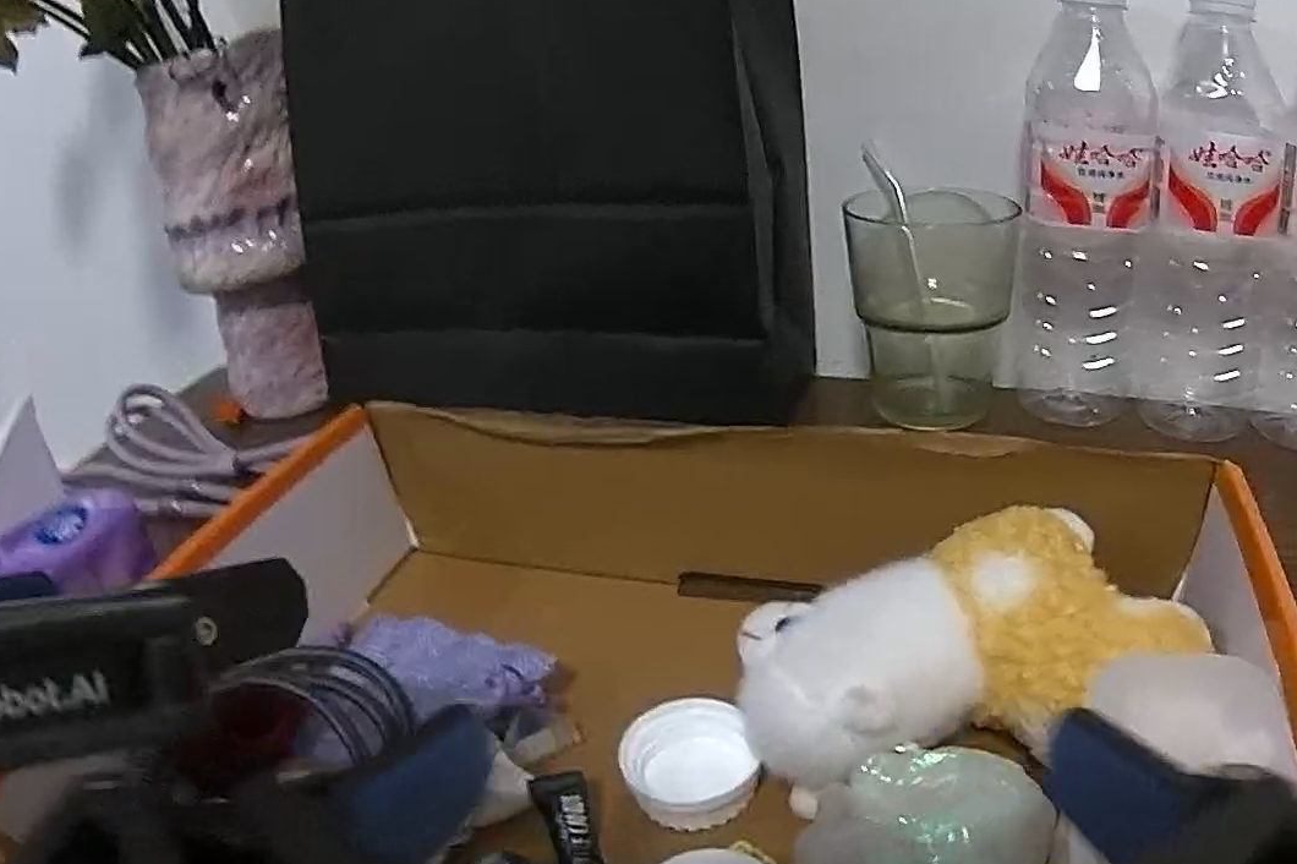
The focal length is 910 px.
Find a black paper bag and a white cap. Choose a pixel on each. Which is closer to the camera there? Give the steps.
Black paper bag: pixel (525, 110), depth ~ 37.1 cm
White cap: pixel (690, 765), depth ~ 25.1 cm
Depths: 25.1 < 37.1
Closer to the camera: white cap
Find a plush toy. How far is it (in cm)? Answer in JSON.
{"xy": [953, 649], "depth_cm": 24.3}
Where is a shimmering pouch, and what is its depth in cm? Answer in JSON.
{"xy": [929, 845], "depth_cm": 18.0}
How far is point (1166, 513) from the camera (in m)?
0.283
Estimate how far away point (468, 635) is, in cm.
29.9
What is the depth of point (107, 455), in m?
0.513
